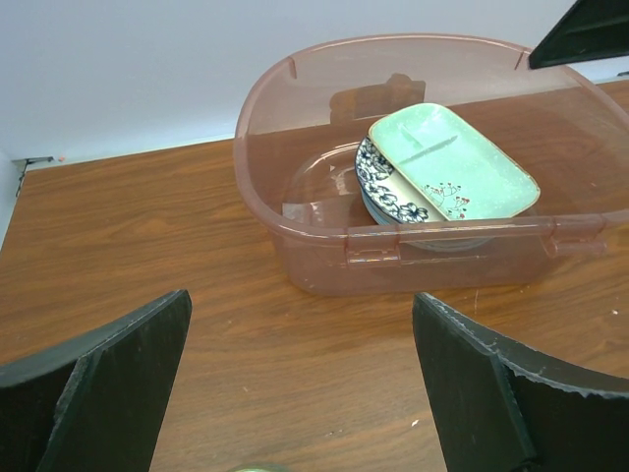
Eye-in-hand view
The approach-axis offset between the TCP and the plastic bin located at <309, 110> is 0.409 m.
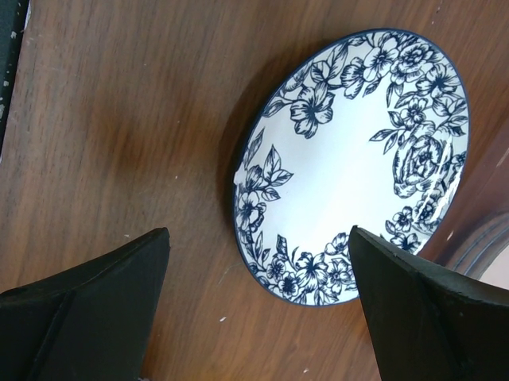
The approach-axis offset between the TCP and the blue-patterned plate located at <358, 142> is 0.100 m.
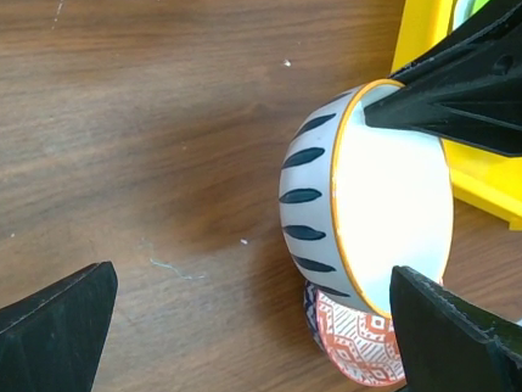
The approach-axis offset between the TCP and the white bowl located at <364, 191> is 0.096 m.
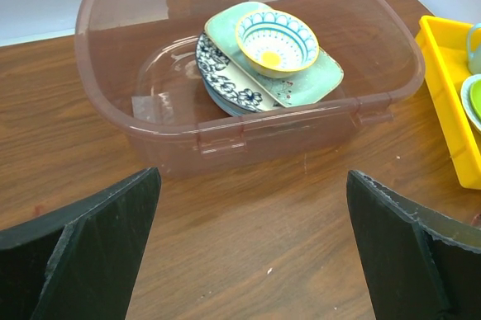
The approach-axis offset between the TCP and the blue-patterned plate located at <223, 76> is 0.298 m.
